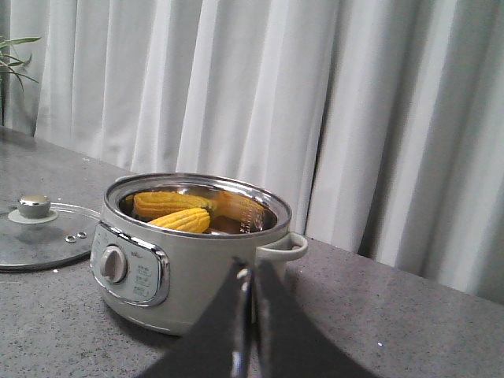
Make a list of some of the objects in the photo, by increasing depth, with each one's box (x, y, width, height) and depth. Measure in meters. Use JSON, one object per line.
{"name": "silver metal pot", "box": [91, 173, 216, 162], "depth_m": 0.402}
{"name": "yellow corn cob", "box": [149, 208, 61, 24], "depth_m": 0.533}
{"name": "yellow corn cob", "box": [134, 191, 80, 28], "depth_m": 0.555}
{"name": "silver pot lid", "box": [0, 195, 99, 77], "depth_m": 0.623}
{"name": "white curtain", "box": [0, 0, 504, 303], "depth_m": 0.721}
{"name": "green plant", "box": [0, 36, 40, 54], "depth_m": 1.283}

